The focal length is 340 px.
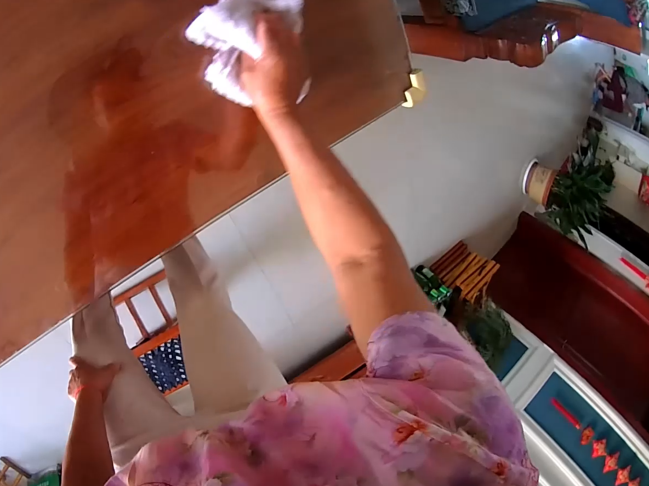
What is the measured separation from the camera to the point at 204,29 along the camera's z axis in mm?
325

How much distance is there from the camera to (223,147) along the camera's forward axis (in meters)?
0.609

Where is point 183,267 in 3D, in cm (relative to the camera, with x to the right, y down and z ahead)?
(-31.2, 5.8, 70.6)

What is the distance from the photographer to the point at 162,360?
0.904 m

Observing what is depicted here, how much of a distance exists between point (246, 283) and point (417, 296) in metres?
1.044

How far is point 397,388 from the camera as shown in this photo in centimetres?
22.3

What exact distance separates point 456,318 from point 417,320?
1925 mm

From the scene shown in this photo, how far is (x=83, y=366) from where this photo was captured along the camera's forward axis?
468 mm

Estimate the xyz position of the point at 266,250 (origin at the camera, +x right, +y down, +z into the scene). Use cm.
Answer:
(-21.8, 2.8, 125.7)

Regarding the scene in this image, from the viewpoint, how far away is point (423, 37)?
0.951 meters

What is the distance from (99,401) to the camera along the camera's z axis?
0.425 m

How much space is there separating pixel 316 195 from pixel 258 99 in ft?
0.463

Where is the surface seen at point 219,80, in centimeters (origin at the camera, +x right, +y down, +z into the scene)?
(-12.7, -20.8, 37.7)

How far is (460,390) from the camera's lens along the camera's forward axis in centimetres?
20.7

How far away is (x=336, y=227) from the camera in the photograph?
363 millimetres

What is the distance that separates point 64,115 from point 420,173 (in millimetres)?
2108
